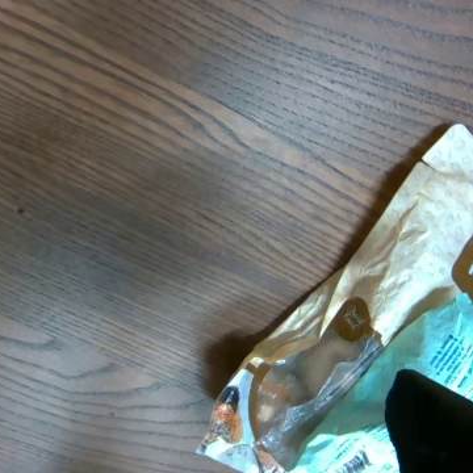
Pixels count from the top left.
- how much to nudge the hand left or right for the packet located at (461, 238)
(Unit: centimetres)
- right: 14.6 centimetres
- Tell me how much farther the gripper must advance to line up with the packet located at (461, 238). (Unit: centimetres)
- 12.6 centimetres
